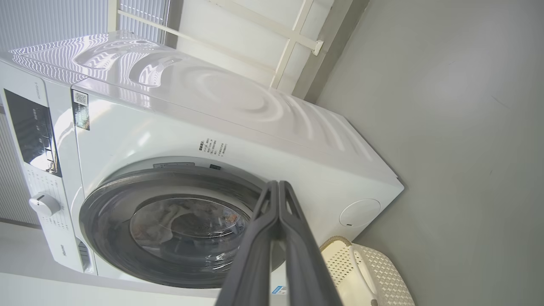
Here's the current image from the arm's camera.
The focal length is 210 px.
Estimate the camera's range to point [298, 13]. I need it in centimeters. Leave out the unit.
101
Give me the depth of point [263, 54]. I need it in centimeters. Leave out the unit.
109
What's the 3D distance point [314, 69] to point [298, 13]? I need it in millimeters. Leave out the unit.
281
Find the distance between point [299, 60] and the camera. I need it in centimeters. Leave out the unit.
116
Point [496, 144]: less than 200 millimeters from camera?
No
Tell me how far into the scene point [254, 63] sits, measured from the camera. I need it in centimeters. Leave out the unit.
110
